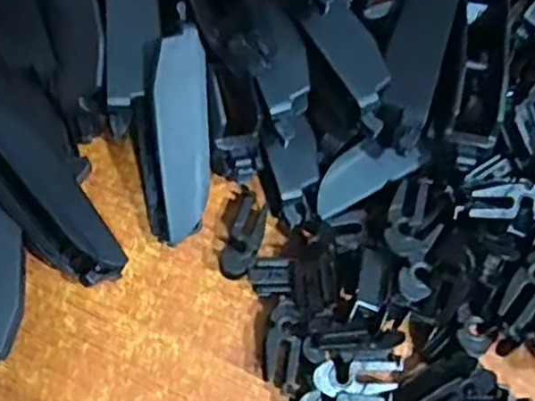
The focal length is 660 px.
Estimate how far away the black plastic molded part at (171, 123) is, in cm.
21.1
